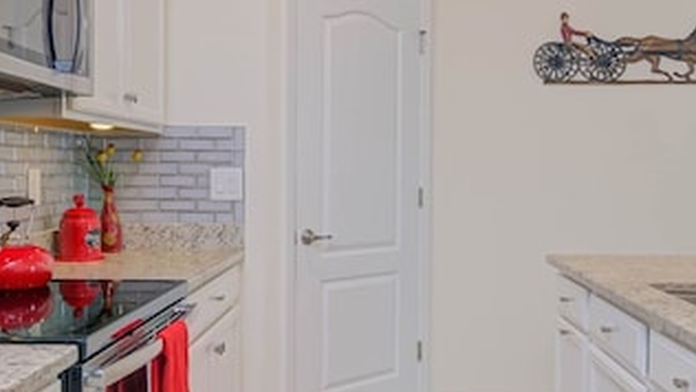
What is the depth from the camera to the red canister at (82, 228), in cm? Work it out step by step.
Edges: (79, 193), (79, 262)
Actual size across the line of sight: about 23.3 cm
Size in the image = 262 - 193 = 69 px
Focal length: about 800 px
Distance from the camera = focal length * actual size / size in the image = 800 * 23.3 / 69 = 270.1 cm
